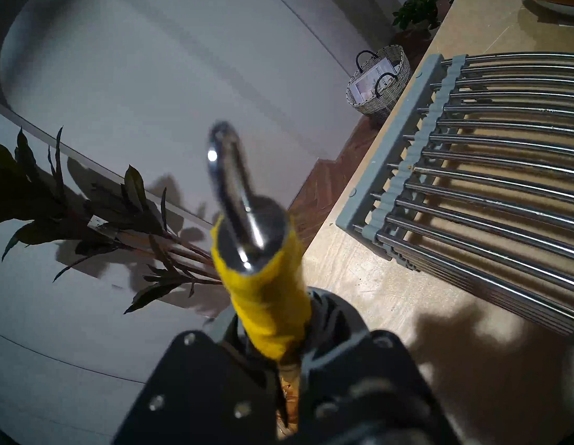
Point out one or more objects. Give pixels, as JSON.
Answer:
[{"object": "knife", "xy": [263, 284]}]

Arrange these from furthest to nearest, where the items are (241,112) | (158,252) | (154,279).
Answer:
(241,112), (154,279), (158,252)

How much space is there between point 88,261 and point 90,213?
0.276m

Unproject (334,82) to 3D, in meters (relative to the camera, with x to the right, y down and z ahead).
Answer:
(0.301, -0.886, 1.544)

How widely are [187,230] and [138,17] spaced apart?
1154 mm

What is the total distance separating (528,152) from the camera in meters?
0.204

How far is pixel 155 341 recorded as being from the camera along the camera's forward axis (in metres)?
1.666

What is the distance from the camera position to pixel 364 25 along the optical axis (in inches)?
67.33

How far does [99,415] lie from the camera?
4.672 ft

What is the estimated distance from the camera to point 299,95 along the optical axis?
1.462 meters

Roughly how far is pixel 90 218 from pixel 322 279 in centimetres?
116.2

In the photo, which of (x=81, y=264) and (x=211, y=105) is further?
(x=211, y=105)

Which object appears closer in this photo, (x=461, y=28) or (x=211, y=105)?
(x=461, y=28)

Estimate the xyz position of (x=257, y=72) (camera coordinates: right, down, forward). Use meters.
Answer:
(-0.161, -0.807, 1.312)

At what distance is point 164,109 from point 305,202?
1031 millimetres

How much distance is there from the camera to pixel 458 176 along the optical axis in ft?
0.623

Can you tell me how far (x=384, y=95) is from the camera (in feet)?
3.732

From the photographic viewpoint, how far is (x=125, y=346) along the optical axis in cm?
157.3
